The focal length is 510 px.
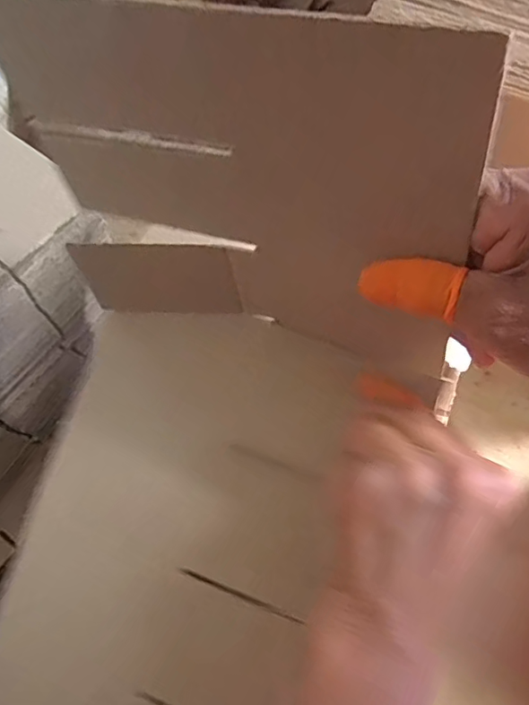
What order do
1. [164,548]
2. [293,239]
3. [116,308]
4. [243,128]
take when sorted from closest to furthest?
[243,128] → [293,239] → [164,548] → [116,308]

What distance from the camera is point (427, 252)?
0.709ft

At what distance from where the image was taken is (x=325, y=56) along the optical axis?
6.88 inches

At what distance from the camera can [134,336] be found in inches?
12.46

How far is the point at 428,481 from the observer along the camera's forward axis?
0.641 ft

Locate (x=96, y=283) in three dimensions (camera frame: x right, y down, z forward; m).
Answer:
(-0.092, -0.034, 0.306)

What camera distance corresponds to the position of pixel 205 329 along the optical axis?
11.99 inches

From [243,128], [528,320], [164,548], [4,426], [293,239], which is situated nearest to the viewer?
[528,320]

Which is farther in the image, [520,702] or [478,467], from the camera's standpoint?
[520,702]

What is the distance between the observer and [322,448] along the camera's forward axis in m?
0.280

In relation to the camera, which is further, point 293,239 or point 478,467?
point 293,239

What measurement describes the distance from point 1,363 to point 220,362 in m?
0.175

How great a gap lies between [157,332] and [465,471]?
193mm

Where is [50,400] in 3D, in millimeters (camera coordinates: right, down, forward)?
(-164, 42, 416)

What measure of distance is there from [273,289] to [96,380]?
0.125 meters

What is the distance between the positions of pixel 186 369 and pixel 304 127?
0.150 metres

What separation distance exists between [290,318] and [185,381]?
2.81 inches

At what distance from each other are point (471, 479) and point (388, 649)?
78 mm

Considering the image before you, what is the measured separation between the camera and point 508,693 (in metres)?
0.337

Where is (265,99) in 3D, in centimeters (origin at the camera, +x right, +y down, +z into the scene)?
(0.2, -8.7, 19.9)

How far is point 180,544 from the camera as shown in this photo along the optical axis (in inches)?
11.20

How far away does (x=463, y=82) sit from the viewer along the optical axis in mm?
161

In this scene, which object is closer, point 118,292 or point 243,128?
point 243,128
